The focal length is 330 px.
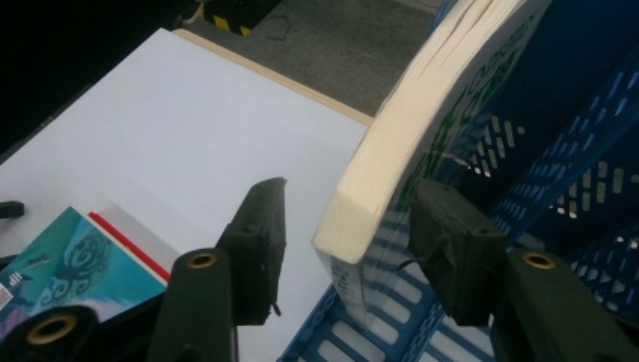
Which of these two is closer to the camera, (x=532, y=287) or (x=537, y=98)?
(x=532, y=287)

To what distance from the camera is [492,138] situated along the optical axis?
28.8 centimetres

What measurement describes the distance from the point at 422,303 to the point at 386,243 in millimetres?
228

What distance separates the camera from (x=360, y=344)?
323 millimetres

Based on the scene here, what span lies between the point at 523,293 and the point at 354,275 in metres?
0.062

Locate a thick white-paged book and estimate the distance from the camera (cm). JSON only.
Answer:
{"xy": [392, 151], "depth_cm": 11.6}

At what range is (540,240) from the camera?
0.346 m

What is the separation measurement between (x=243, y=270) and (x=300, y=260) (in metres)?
0.303

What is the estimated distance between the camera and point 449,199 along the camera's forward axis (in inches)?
3.40

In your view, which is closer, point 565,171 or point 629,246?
point 565,171

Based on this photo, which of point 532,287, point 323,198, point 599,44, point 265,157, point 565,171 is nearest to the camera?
point 532,287

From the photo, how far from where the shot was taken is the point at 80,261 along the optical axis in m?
0.345

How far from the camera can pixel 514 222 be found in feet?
0.650

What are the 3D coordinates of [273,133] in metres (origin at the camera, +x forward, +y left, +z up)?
(0.446, 0.062, 0.065)

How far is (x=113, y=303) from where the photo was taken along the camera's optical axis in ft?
1.053

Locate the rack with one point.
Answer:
[573,151]

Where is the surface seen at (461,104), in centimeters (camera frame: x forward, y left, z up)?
(15.6, -6.8, 3.6)

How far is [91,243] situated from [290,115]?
28.1 cm

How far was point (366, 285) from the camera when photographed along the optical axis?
14.4 cm
